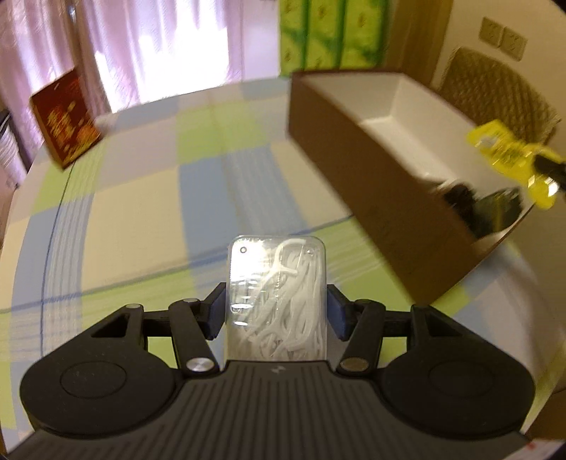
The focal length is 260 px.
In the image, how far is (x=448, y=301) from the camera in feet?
0.82

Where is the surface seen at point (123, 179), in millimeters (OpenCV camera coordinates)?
(-237, -70, 353)

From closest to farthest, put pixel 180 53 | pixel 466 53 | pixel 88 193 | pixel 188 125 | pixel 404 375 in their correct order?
pixel 404 375 → pixel 88 193 → pixel 188 125 → pixel 466 53 → pixel 180 53

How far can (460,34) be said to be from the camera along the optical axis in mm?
548

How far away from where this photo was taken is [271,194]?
34.3cm

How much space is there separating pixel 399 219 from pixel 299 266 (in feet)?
0.48

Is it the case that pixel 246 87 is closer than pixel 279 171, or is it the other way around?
pixel 279 171

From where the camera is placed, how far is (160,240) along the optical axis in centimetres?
29.3

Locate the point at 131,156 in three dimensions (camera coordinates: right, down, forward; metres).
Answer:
(-0.246, -0.115, 0.385)

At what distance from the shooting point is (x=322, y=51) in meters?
0.48

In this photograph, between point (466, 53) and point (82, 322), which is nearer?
point (82, 322)

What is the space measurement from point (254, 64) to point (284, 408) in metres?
1.51

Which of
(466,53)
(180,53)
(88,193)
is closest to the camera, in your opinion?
(88,193)

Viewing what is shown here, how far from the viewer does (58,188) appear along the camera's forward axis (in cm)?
33.9

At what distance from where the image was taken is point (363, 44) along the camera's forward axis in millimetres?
417

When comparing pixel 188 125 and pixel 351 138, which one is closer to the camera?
pixel 351 138

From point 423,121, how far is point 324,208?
0.919 ft

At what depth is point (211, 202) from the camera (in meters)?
0.33

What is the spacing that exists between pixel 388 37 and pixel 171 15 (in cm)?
108.7

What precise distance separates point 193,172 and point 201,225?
0.10 meters

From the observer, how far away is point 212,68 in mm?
1206

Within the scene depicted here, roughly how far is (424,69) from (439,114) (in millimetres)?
561

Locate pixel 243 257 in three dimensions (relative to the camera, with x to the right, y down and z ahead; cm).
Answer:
(-1.9, 1.7, 14.2)
